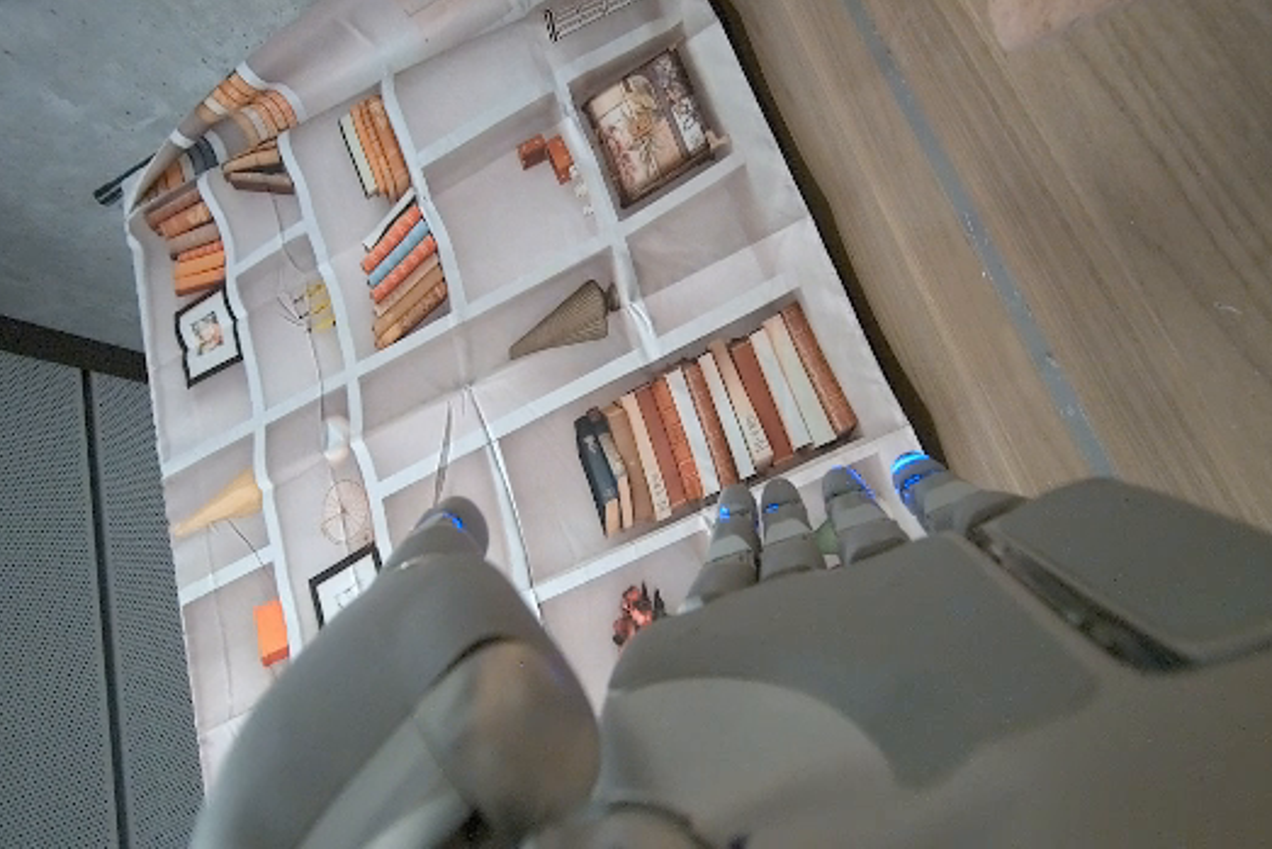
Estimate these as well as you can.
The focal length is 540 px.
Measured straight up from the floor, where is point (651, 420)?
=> 23.0 cm
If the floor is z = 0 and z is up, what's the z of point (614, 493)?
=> 28.7 cm
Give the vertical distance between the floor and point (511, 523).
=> 40.3 cm
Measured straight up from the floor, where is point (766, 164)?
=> 3.6 cm
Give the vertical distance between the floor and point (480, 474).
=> 42.4 cm
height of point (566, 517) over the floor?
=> 34.4 cm
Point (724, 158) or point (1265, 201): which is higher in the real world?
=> point (724, 158)
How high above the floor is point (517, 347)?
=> 34.6 cm
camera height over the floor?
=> 14.5 cm
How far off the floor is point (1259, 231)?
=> 0.0 cm
